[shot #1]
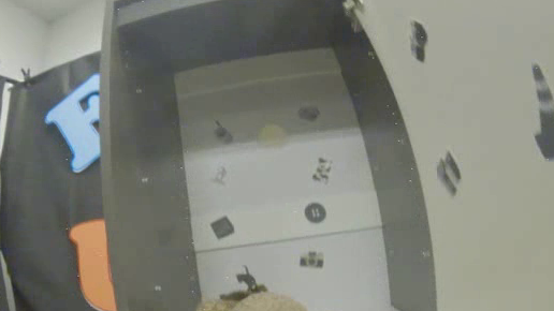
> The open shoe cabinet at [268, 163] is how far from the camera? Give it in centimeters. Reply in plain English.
66.1 cm.
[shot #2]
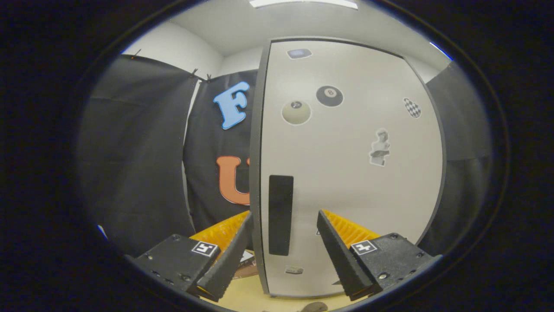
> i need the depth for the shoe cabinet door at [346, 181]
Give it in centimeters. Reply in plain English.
The depth is 21.7 cm.
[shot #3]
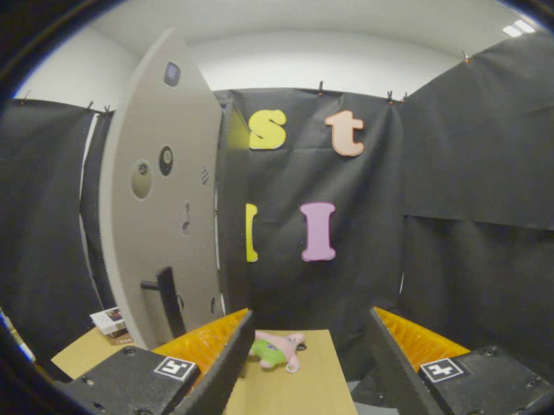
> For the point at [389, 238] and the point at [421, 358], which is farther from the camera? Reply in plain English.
Farther: the point at [389, 238]
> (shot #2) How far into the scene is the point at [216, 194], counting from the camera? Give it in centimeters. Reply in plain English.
88.9 cm.
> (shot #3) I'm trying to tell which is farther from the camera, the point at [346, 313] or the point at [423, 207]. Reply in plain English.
The point at [346, 313], I'd say.
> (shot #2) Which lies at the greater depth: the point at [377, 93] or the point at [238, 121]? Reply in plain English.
The point at [238, 121] is the farther one.
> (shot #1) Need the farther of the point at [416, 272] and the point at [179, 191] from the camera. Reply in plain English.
the point at [179, 191]
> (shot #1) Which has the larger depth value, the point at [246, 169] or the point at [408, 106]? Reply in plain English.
The point at [246, 169] lies farther out.
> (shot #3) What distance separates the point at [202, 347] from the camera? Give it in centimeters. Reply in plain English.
It's about 9.2 cm away.
